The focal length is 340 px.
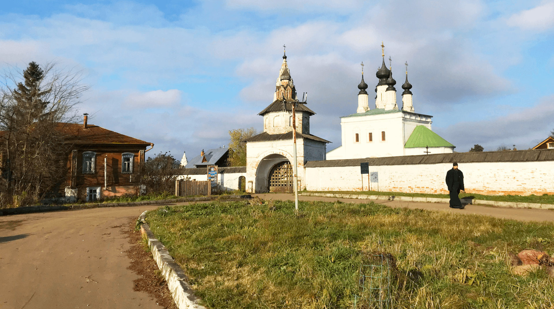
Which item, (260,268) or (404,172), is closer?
(260,268)

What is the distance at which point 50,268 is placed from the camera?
19.3ft

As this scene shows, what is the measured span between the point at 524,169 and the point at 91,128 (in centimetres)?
2798

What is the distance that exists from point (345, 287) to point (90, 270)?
4.47 metres

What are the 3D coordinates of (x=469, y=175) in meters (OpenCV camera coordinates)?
(10.63, 1.15, 18.58)

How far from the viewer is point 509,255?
16.9ft

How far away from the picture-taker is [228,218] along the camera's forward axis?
939cm

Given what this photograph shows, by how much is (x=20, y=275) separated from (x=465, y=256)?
7163 millimetres

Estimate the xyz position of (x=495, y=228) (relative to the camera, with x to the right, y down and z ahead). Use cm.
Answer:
(489, 166, 751)

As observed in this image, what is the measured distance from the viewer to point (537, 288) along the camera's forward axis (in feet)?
12.0

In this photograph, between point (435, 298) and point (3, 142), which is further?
point (3, 142)

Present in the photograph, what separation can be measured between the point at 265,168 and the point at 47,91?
1766 cm

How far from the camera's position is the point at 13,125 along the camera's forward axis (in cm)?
1711

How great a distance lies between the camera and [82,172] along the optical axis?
22.4 m

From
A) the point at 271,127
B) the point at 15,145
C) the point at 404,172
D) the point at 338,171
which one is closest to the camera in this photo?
the point at 15,145

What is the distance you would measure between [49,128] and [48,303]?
17238 mm

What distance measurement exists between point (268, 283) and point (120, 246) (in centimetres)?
490

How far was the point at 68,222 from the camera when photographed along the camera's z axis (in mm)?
11117

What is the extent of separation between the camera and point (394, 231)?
7305mm

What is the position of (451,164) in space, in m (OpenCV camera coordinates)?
(10.06, 0.60, 19.33)

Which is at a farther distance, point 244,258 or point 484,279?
point 244,258

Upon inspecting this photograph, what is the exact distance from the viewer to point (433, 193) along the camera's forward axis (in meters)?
19.9

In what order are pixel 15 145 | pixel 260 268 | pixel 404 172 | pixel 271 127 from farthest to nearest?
pixel 271 127, pixel 404 172, pixel 15 145, pixel 260 268
